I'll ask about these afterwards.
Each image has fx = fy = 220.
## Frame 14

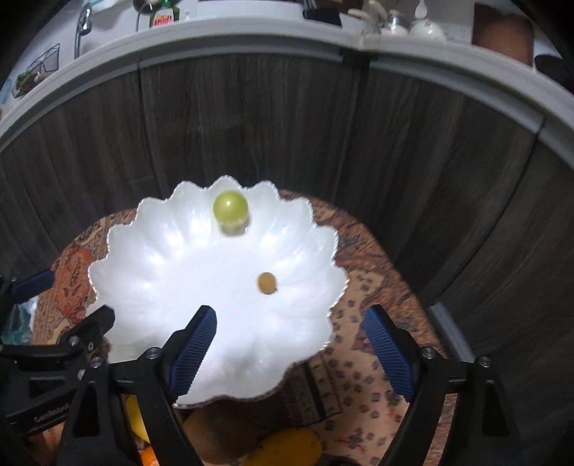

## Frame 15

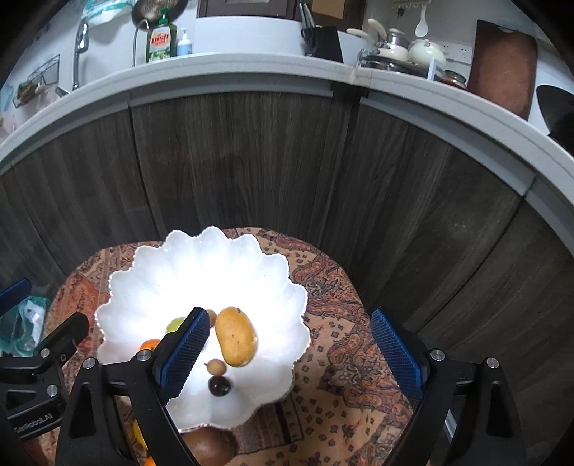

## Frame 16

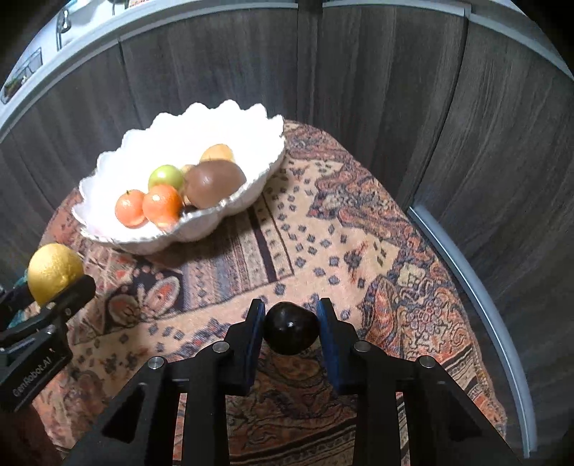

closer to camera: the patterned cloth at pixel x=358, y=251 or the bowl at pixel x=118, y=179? the patterned cloth
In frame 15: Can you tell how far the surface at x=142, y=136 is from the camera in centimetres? around 30.8 cm
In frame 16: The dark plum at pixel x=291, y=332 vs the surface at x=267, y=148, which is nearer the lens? the dark plum at pixel x=291, y=332
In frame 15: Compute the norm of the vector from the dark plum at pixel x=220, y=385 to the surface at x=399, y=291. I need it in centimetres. around 32.6 cm
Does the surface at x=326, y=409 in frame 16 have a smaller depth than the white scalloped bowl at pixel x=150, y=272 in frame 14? yes
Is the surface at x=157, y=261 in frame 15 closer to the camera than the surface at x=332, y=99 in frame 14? yes
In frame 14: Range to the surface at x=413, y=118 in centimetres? around 27.5 cm
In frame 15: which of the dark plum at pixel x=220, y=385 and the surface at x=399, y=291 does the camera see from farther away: the surface at x=399, y=291
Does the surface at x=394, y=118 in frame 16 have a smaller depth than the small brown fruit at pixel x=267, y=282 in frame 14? no
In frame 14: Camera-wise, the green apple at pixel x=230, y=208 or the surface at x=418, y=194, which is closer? the green apple at pixel x=230, y=208
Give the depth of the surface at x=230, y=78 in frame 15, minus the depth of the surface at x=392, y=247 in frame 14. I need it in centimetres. -11.3 cm
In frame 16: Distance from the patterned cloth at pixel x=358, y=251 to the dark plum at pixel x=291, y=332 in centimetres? around 11.3 cm
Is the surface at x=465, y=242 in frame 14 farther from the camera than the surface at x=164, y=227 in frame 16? yes
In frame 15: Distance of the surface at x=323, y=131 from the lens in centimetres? around 42.8 cm
